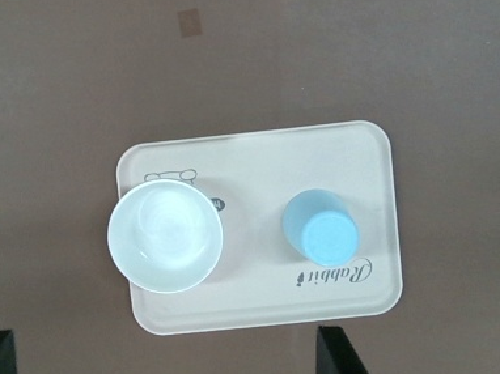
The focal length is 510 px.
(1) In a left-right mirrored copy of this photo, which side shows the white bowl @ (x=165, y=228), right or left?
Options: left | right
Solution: right
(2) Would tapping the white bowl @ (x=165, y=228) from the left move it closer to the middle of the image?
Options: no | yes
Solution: yes
